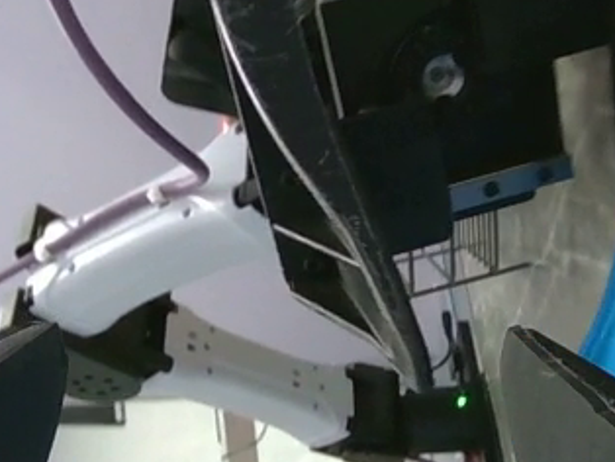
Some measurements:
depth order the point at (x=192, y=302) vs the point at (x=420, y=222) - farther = the point at (x=192, y=302)
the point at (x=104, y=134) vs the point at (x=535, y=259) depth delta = 39.8 cm
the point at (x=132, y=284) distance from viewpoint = 46.2 cm
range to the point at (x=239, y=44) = 21.6 cm
